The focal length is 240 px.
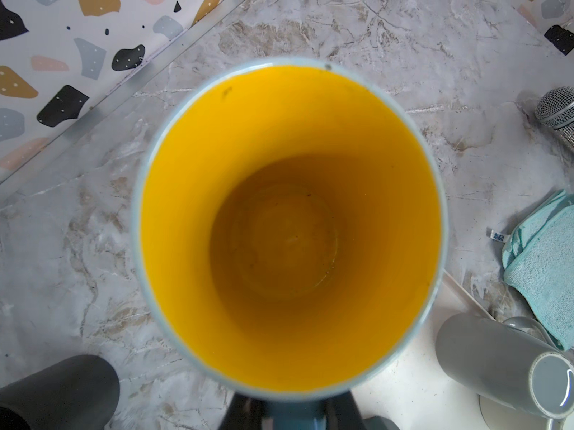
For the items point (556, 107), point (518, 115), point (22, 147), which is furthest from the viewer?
point (518, 115)

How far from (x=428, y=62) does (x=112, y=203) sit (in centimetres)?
48.9

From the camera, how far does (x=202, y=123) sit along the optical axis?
0.246 ft

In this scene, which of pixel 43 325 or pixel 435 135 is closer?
pixel 43 325

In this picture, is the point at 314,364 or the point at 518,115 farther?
the point at 518,115

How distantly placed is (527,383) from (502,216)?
231 millimetres

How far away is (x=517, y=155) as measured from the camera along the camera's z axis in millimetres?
364

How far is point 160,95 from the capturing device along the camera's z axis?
334 mm

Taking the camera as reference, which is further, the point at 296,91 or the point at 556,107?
the point at 556,107

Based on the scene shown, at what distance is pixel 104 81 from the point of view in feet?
1.104

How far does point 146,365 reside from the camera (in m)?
0.272

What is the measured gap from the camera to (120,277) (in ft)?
0.943

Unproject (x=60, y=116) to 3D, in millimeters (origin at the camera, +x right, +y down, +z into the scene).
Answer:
(-284, -115, 321)

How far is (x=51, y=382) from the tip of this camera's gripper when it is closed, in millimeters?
248

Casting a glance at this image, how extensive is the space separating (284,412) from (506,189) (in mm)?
447

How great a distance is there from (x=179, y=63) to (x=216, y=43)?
5.9cm

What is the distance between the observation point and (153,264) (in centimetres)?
6.5

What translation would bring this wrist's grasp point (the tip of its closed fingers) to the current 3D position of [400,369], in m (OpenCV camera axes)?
(0.140, 0.126, 0.198)

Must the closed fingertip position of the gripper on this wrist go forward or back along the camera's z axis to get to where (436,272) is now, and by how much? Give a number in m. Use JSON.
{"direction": "back", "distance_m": 0.028}

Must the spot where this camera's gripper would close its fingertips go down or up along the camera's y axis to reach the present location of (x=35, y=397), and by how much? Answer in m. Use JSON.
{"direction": "down", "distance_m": 0.078}

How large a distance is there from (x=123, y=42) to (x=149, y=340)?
1.133 feet

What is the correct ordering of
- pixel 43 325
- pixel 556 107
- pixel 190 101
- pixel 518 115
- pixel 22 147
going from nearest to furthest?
pixel 190 101 < pixel 43 325 < pixel 22 147 < pixel 556 107 < pixel 518 115

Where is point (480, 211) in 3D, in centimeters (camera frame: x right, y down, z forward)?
(28.1, -0.4, 34.1)

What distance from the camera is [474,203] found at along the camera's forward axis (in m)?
0.343

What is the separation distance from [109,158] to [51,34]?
0.392 feet

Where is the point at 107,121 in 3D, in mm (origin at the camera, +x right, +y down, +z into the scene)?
(-227, -110, 321)

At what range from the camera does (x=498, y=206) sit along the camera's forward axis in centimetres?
34.5
